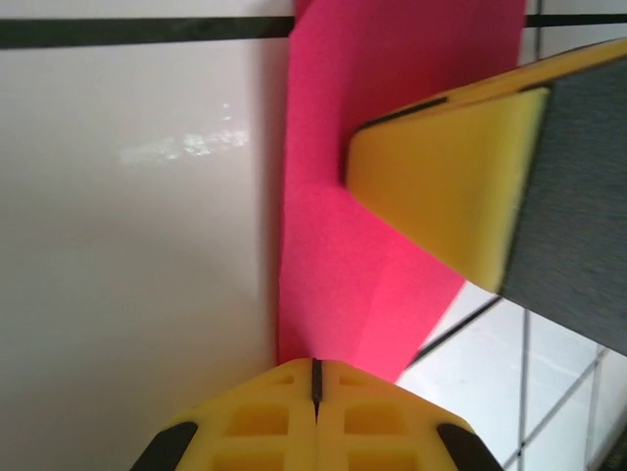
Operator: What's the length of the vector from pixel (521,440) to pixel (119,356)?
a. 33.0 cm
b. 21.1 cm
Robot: b.
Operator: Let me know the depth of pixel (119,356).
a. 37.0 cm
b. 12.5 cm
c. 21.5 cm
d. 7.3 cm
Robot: d.
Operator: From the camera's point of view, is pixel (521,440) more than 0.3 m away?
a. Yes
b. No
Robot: b.
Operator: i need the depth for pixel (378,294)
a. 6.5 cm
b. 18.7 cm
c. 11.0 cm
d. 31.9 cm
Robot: c.
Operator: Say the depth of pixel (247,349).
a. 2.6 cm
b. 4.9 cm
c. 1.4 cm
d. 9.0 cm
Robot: d.
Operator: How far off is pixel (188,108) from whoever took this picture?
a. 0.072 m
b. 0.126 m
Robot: a.
